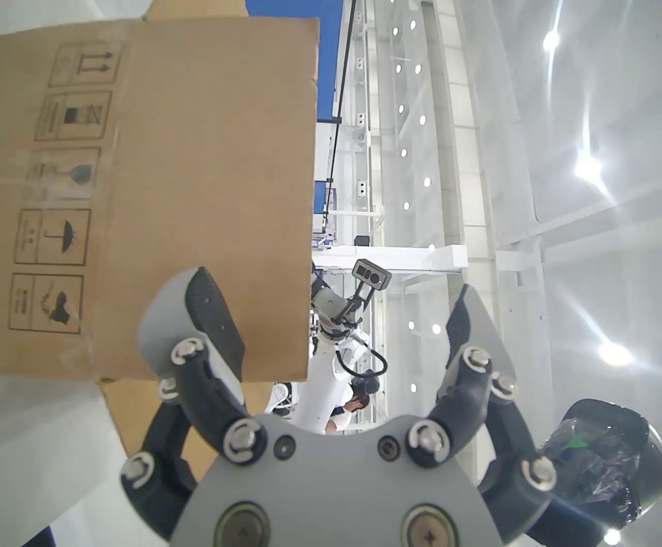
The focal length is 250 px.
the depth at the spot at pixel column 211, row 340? 85 millimeters
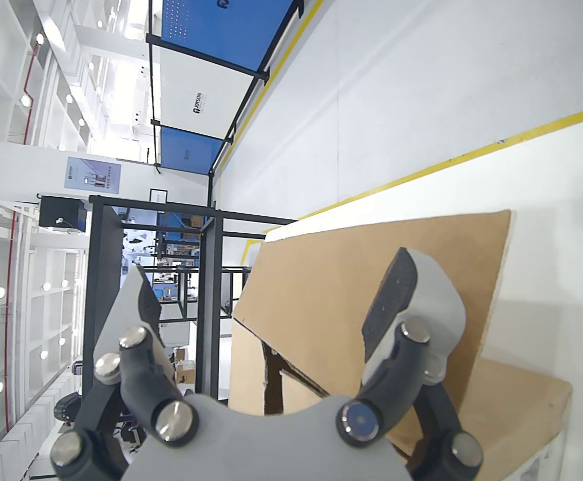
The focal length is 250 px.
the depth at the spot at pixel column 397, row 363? 68 millimeters
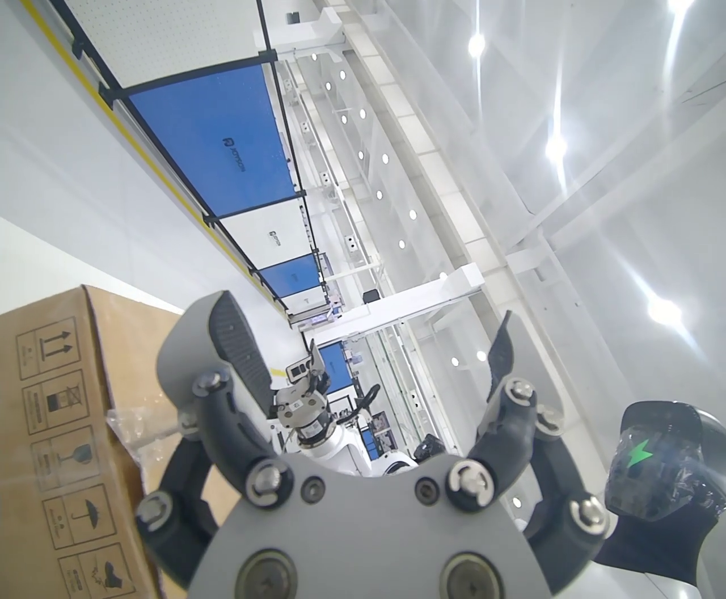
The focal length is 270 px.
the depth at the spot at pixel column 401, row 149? 6059 millimeters
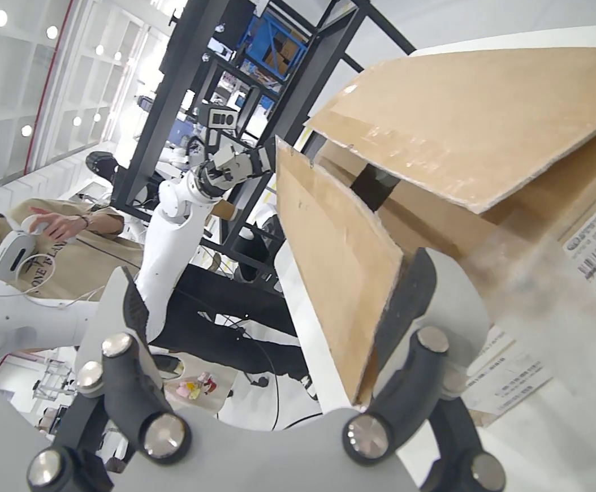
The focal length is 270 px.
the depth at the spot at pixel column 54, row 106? 3755 millimeters
